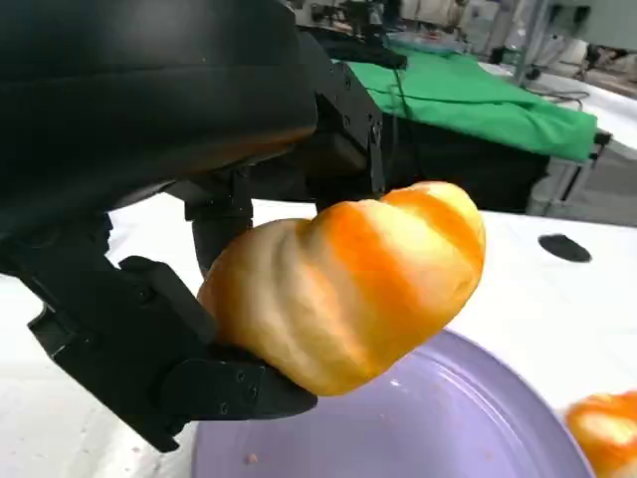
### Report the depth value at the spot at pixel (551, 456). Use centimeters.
20.7 centimeters

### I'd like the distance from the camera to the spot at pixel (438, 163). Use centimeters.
66.7 centimeters

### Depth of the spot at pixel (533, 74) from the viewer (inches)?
45.8 inches

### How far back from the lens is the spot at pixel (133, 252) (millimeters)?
342 millimeters

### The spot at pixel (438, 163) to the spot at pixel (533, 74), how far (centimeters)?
75.8 centimeters

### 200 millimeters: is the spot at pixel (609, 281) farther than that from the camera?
Yes

